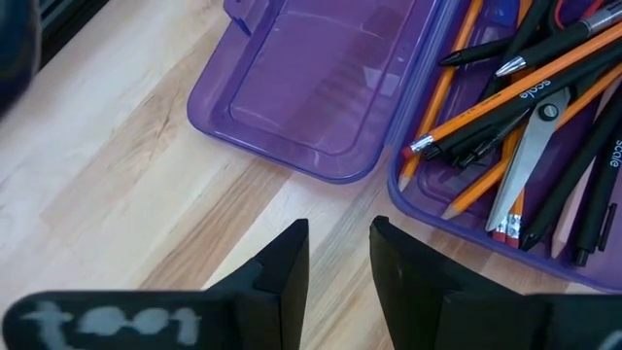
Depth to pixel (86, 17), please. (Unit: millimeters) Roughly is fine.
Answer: roughly 264 mm
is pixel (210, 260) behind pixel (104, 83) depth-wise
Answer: no
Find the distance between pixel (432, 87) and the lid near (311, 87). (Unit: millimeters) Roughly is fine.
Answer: roughly 84 mm
